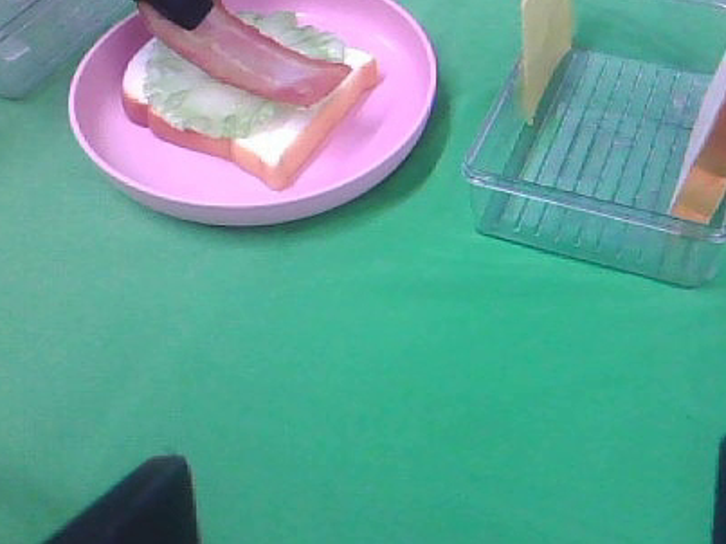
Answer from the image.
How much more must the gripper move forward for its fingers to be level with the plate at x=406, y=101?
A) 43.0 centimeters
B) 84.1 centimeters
A
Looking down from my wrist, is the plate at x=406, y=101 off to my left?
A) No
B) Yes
B
